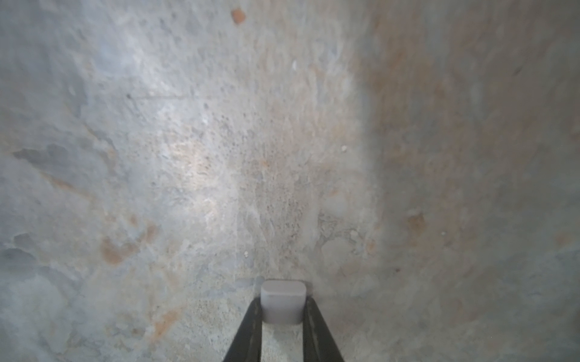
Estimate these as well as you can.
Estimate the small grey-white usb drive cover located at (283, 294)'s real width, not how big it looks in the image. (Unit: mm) I'd say 19 millimetres.
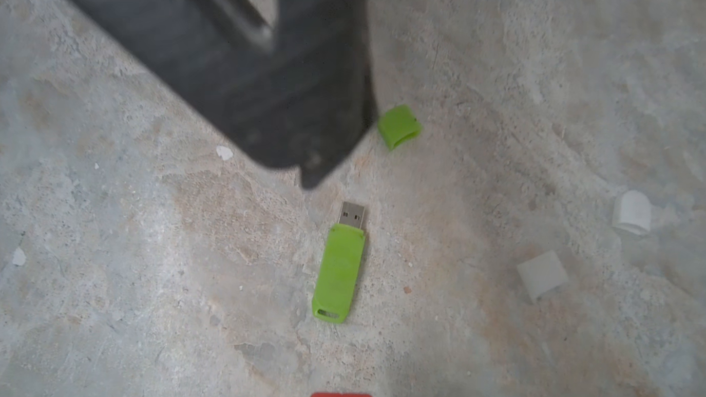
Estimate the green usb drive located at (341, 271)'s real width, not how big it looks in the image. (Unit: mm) I'd say 18 millimetres.
